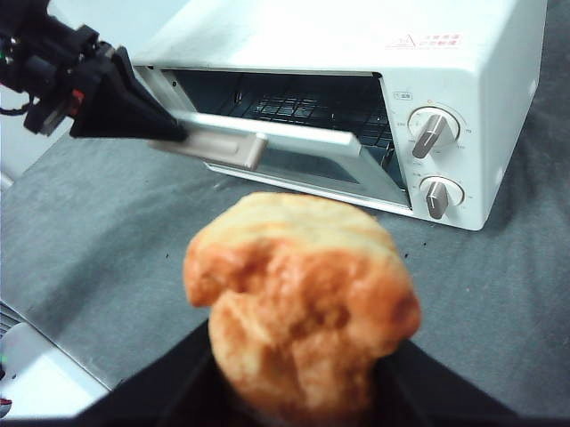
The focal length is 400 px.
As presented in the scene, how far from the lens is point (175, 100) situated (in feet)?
1.53

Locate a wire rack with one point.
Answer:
[303, 108]

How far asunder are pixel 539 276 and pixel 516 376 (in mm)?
91

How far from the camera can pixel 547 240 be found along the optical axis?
1.199 feet

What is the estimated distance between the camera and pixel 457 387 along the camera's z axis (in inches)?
2.87

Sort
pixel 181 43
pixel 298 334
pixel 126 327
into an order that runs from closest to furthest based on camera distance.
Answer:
pixel 298 334
pixel 181 43
pixel 126 327

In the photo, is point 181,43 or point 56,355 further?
point 56,355

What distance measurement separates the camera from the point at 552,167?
40.7cm

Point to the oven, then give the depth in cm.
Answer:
(480,133), 27.7 cm

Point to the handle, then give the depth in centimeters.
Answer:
(303,137), 33.5 centimeters

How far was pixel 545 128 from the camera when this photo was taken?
0.44 metres

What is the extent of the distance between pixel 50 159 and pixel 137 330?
51.4 cm

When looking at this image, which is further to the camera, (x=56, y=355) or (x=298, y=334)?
(x=56, y=355)

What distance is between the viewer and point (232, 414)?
0.274 ft

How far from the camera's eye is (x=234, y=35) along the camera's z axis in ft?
1.24

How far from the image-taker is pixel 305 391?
8.0 cm

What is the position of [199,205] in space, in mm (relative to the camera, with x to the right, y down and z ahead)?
(-129, -10, 564)

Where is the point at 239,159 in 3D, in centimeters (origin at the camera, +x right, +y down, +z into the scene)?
(-4.8, -4.8, 36.2)

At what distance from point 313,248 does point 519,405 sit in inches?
12.09

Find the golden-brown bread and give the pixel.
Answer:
[303, 294]

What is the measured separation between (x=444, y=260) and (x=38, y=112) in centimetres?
38.6
